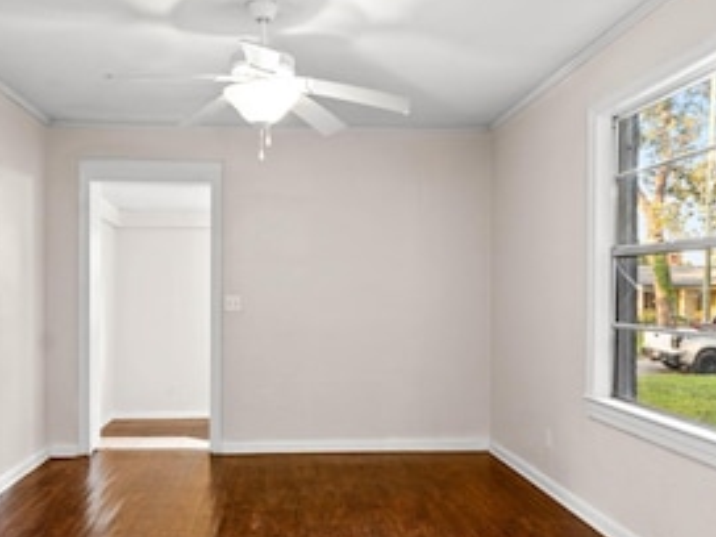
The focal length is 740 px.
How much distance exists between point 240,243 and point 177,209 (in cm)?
267

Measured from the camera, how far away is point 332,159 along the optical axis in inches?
231

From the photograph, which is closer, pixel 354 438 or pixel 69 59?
pixel 69 59

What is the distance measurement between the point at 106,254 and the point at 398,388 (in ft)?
11.8

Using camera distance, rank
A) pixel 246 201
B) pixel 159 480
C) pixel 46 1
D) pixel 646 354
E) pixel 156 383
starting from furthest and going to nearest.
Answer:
pixel 156 383, pixel 246 201, pixel 159 480, pixel 646 354, pixel 46 1

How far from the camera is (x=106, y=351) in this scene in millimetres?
7623

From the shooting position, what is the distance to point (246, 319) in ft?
19.0

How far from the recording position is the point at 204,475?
5.06 metres

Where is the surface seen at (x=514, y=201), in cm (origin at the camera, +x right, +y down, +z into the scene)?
(111, -47, 548)

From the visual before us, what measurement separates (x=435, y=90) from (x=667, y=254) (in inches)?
76.2

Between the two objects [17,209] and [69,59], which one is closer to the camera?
[69,59]

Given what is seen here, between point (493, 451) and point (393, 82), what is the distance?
2923 mm

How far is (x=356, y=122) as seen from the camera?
5.75 meters

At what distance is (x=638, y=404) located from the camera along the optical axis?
13.0 ft

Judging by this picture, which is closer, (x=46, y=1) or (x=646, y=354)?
(x=46, y=1)

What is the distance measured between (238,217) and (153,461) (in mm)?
1976

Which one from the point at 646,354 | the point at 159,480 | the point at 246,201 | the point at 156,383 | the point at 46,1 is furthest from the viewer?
the point at 156,383

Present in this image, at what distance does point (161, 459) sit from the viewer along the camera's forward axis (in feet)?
18.3

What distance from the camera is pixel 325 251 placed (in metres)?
5.86

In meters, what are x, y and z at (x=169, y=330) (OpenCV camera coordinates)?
(-2.17, 0.72, 8.39)

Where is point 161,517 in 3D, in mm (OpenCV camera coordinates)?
(-1105, 1399, 4036)

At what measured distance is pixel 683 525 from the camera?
3137 mm

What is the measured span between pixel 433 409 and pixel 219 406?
5.54ft
